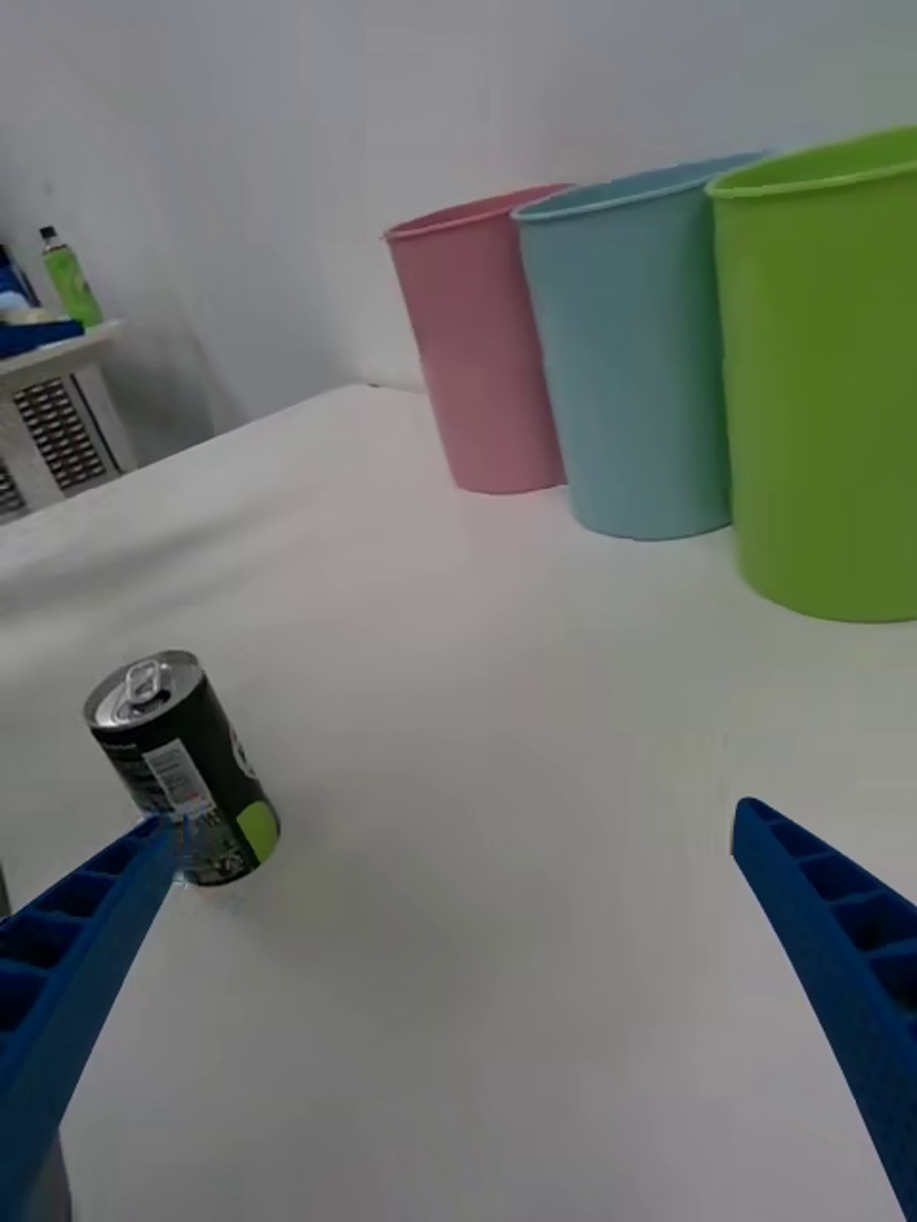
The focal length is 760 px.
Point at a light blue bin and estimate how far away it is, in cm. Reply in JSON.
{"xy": [633, 344], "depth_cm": 46.7}
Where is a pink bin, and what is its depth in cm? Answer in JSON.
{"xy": [480, 344], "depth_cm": 59.3}
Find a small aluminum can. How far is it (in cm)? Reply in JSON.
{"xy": [186, 766], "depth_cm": 31.9}
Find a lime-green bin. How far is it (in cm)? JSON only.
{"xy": [828, 384], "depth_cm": 35.1}
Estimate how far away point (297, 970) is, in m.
0.307
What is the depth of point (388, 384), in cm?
107.9
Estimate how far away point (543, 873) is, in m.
0.320
